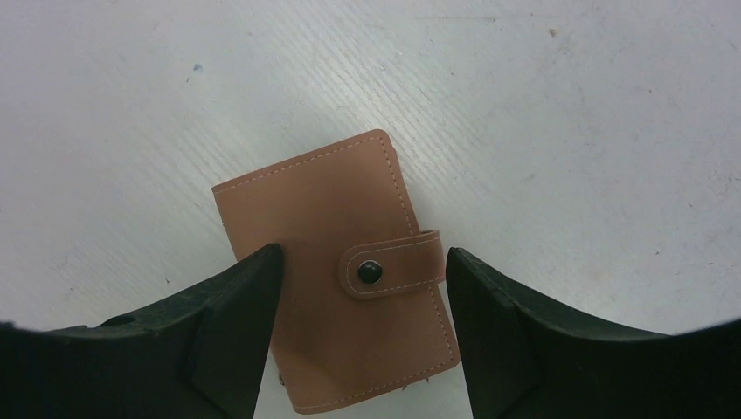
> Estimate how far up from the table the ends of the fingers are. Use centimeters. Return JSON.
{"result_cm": 1.9}
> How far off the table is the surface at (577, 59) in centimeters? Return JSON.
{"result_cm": 0.0}
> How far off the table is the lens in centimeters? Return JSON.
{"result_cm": 16.4}
